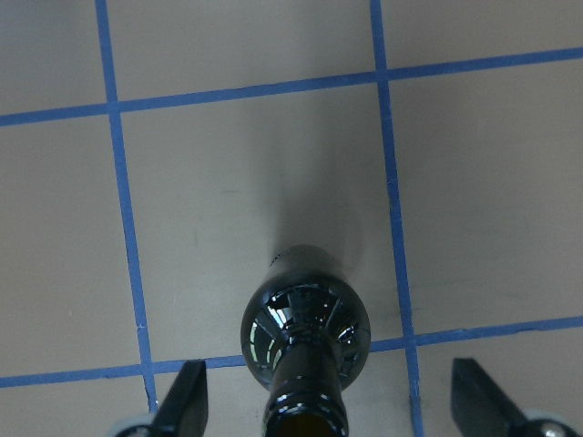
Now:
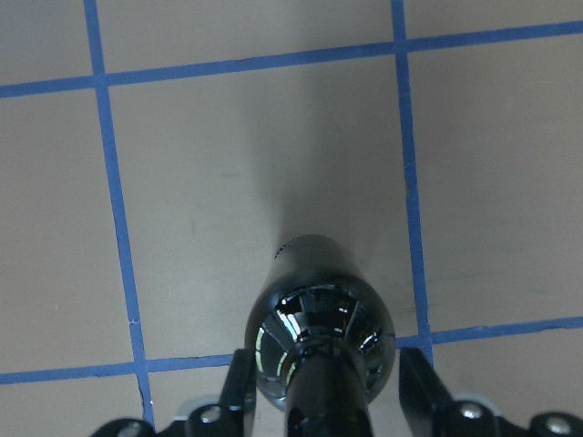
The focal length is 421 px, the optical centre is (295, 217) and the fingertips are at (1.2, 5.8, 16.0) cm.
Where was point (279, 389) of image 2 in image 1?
[270, 375]
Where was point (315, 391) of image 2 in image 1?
[296, 371]
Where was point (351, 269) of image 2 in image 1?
[335, 272]
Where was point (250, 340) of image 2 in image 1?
[245, 333]
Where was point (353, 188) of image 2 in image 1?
[342, 202]
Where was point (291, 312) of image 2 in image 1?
[280, 307]
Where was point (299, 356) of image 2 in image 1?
[284, 342]
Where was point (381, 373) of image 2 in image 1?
[356, 361]
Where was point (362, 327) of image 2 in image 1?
[341, 320]
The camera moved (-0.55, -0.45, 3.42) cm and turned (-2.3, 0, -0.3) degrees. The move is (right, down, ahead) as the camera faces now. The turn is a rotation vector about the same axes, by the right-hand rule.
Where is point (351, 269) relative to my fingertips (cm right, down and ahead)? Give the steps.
Same point in image 1: (335, 272)
Lens distortion: small
Without the rotation = (335, 272) rotated by (2.3, 0, 0.3) degrees = (335, 255)
Parallax in x = 335 - 351 = -16 px
Pixels from centre = 335 - 295 = 40 px
Depth = (focal length · move right - pixels from centre · move ahead) / parallax = (421 · (-0.55) - 40 · 3.42) / (-16) = (-231.55 - 136.8) / (-16) = -368.35 / (-16) = 23.0 cm
Right of the camera = (x - centre x) · depth / focal length = (351 - 295) · 23.0 / 421 = 3.1 cm
Down from the camera = (y - centre y) · depth / focal length = (269 - 217) · 23.0 / 421 = 2.8 cm
From the fingertips = (right, down, depth) - fingertips = (3.1, 2.8, 23.0) - (1.2, 5.8, 16.0) = (1.9, -3.0, 7.0) cm
Would closing now pinch that exact spot? no
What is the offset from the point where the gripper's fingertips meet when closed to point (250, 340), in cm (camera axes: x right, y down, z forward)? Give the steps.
Same point in image 1: (245, 333)
Lens distortion: small
Without the rotation = (245, 333) rotated by (2.3, 0, 0.3) degrees = (245, 315)
Parallax in y = 315 - 340 = -25 px
Pixels from centre = 315 - 217 = 98 px
Depth = (focal length · move down - pixels from centre · move ahead) / parallax = (421 · (-0.45) - 98 · 3.42) / (-25) = (-189.45 - 335.16) / (-25) = -524.61 / (-25) = 21.0 cm
Right of the camera = (x - centre x) · depth / focal length = (250 - 295) · 21.0 / 421 = -2.2 cm
Down from the camera = (y - centre y) · depth / focal length = (340 - 217) · 21.0 / 421 = 6.1 cm
From the fingertips = (right, down, depth) - fingertips = (-2.2, 6.1, 21.0) - (1.2, 5.8, 16.0) = (-3.4, 0.3, 5.0) cm
Would closing now pinch that exact spot? no
